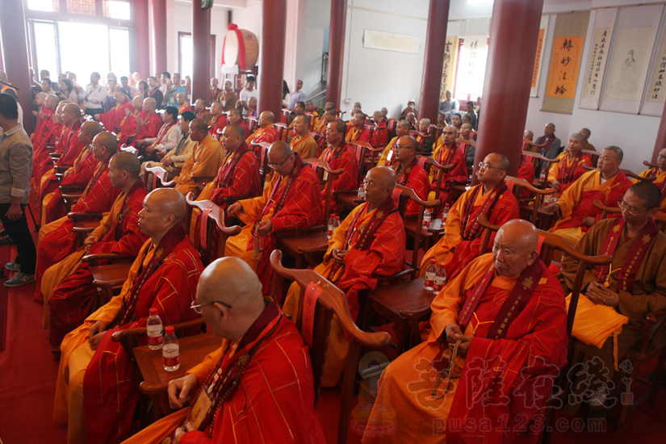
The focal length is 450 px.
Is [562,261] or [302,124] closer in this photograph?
[562,261]

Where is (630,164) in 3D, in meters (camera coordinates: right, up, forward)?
(5.58, 1.08, 8.34)

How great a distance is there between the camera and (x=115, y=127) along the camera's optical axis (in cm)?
891

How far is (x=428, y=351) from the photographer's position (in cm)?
226

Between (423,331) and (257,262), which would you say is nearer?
(423,331)

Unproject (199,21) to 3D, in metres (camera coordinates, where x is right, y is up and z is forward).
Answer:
(-3.22, 4.84, 10.75)

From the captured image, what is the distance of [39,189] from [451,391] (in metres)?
5.99

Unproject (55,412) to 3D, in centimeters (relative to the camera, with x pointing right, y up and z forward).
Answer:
(-147, -100, 235)

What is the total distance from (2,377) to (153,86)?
1161cm

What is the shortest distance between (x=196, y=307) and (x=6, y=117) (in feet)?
11.1

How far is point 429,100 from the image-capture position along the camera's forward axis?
9875 millimetres

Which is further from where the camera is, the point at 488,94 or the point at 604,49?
the point at 604,49

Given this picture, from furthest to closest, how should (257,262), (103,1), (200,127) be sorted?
(103,1) → (200,127) → (257,262)

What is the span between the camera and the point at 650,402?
277cm

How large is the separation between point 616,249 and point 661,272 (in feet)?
0.92

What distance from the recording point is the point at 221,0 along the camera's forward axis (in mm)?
15797

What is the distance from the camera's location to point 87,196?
12.2 feet

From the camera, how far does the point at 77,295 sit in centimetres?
293

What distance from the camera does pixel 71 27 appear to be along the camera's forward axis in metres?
16.4

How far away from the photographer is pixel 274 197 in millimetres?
3945

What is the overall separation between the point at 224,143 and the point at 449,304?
3.31 metres

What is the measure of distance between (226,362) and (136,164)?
2130 mm

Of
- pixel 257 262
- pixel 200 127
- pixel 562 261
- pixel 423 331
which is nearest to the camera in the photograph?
pixel 423 331
